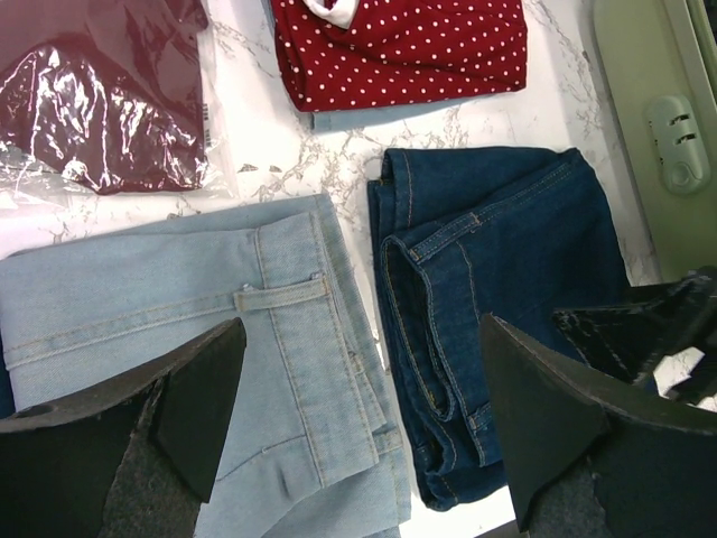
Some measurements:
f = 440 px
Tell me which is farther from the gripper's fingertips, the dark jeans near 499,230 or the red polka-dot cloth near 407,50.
red polka-dot cloth
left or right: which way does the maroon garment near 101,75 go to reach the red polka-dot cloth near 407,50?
right
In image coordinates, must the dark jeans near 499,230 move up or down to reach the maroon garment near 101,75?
up
